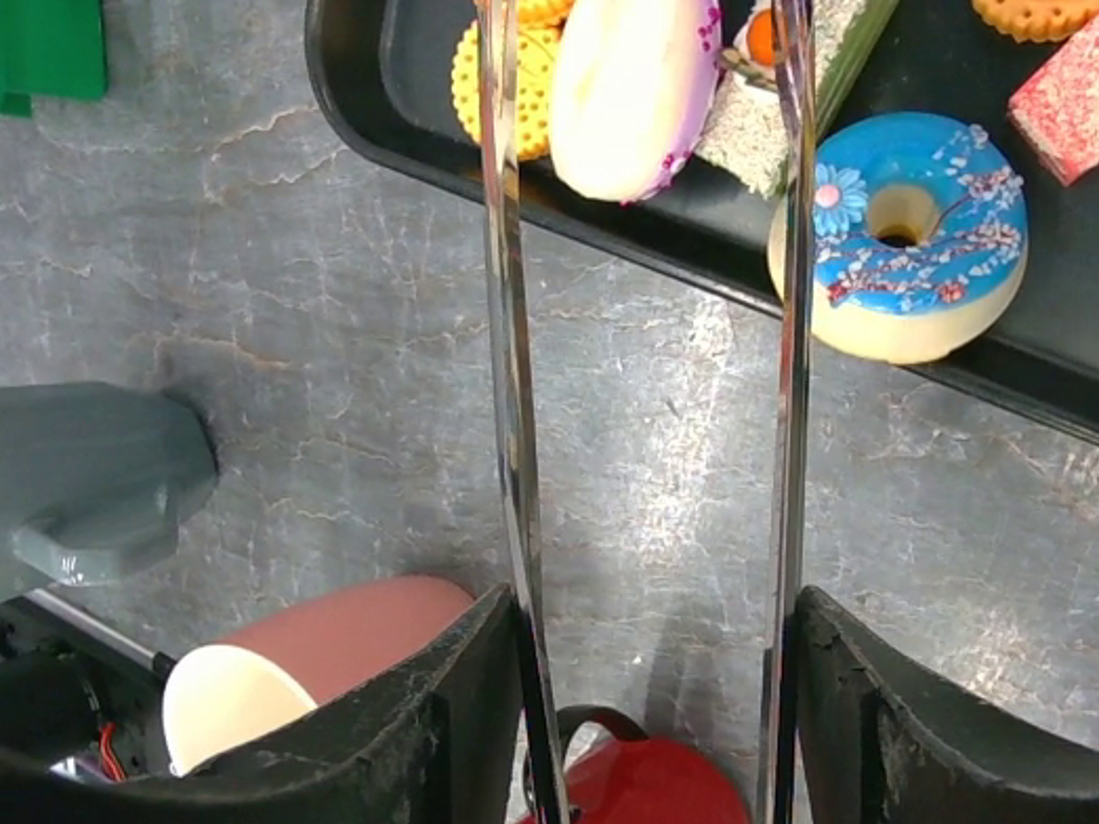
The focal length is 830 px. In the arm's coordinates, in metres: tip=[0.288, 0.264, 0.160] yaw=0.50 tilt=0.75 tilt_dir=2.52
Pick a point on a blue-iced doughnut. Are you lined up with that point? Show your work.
Blue-iced doughnut: pixel (915, 177)
Where the gripper would land if lowered straight down: (819, 468)
Error right in the image ≈ 0.030 m
Error up in the image ≈ 0.087 m
Image right, in the arm's axes = (cos(yaw), sin(yaw)) = (cos(0.50), sin(0.50)) = (0.878, 0.479)
Image up, in the arm's axes = (-sin(yaw), cos(yaw)) = (-0.479, 0.878)
Move = error right × image right + error up × image up = 0.030 × (0.878, 0.479) + 0.087 × (-0.479, 0.878) = (-0.015, 0.091) m
New position = tip + move = (0.288, 0.264) + (-0.015, 0.091) = (0.273, 0.355) m
Length of the move = √((-0.015)² + 0.091²) = 0.092 m
Lined up (within 0.02 m)? 0.092 ≥ 0.02, so no
